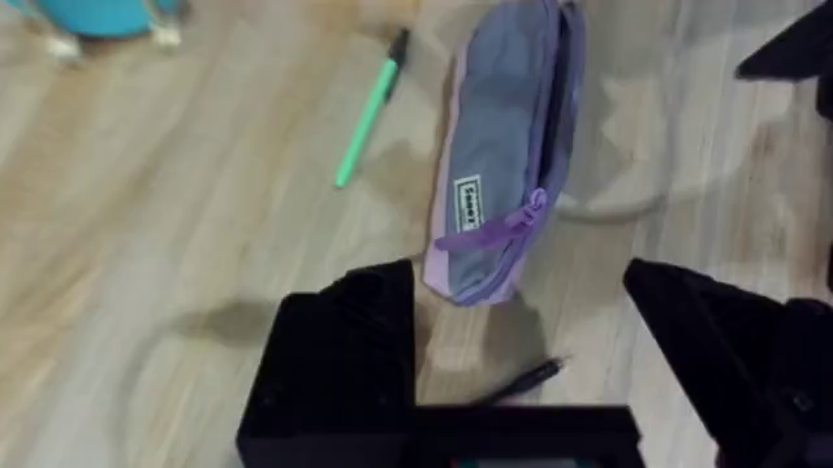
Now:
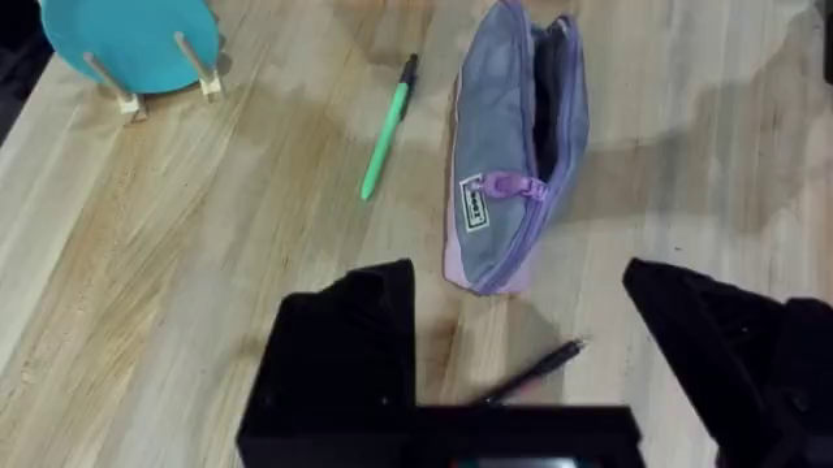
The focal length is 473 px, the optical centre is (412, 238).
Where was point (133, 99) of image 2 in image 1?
[69, 39]
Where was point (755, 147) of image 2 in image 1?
[746, 171]
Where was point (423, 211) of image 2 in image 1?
[403, 206]
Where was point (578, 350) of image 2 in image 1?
[557, 370]
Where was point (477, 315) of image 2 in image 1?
[454, 326]
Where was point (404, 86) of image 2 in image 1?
[391, 64]
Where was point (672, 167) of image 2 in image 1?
[664, 183]
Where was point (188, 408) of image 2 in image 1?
[115, 412]
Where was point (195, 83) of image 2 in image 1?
[149, 32]
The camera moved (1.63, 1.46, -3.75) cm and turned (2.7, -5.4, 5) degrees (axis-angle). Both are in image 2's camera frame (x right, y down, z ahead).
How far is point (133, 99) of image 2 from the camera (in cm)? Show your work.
Match in image 1: (69, 39)
Lens distortion: small
With the camera's turn undone = (69, 39) rotated by (-2.7, 5.4, -5) degrees = (124, 102)
Disparity in x = 124 - 133 = -9 px, too small to triangulate
Depth by eye: about 39.4 cm
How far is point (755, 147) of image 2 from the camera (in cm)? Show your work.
Match in image 1: (746, 171)
Lens distortion: small
With the camera's turn undone = (746, 171) rotated by (-2.7, 5.4, -5) degrees = (808, 157)
Disparity in x = 808 - 755 = 53 px
Pixels from centre = 808 - 412 = 396 px
Depth = (focal length * move right - pixels from centre * move ahead) / disparity = (473 * 1.63 - 396 * (-3.75)) / 53 = (770.99 - (-1485)) / 53 = 2255.99 / 53 = 42.6 cm
